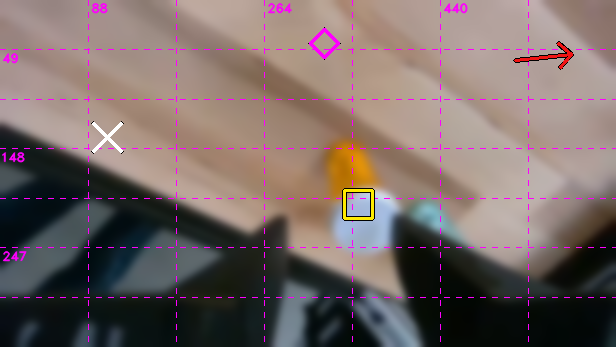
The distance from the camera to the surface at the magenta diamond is 14.4 cm.
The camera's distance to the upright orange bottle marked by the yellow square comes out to 11.4 cm.
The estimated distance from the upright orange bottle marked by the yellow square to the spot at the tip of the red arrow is 13.8 cm.
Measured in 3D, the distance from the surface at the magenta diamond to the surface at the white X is 11.8 cm.
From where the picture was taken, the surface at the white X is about 15.7 cm away.
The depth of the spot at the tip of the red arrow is 15.4 cm.
